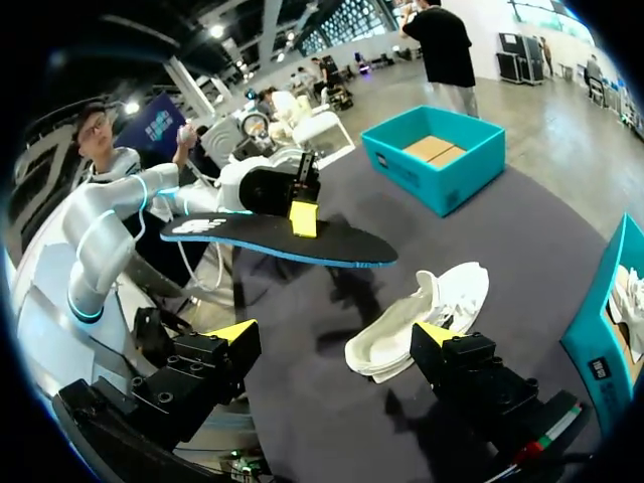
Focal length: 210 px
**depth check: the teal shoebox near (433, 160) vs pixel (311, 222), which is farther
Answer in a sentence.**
Looking at the teal shoebox near (433, 160) and pixel (311, 222), the one further back is the teal shoebox near (433, 160).

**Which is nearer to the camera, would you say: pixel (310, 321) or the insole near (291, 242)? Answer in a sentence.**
Checking pixel (310, 321) against the insole near (291, 242), the one with less depth is the insole near (291, 242).

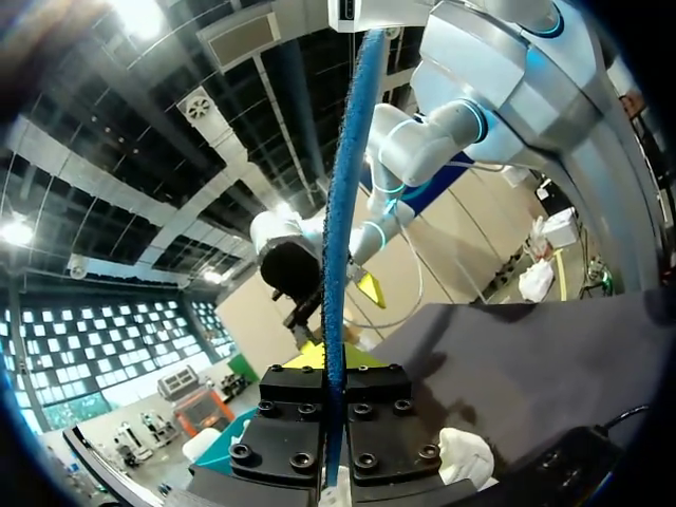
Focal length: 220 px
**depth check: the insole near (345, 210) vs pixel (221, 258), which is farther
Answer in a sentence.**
Looking at the insole near (345, 210) and pixel (221, 258), the one further back is pixel (221, 258).

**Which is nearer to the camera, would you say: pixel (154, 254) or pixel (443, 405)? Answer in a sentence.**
Checking pixel (154, 254) against pixel (443, 405), the one with less depth is pixel (443, 405).

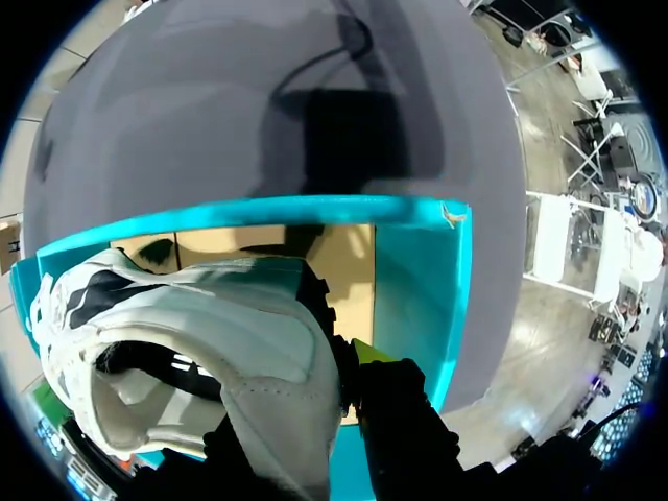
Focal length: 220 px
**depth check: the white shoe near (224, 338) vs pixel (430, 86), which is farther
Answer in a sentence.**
Looking at the white shoe near (224, 338) and pixel (430, 86), the one further back is pixel (430, 86).

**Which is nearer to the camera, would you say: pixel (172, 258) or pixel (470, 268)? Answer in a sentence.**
Checking pixel (172, 258) against pixel (470, 268), the one with less depth is pixel (470, 268).

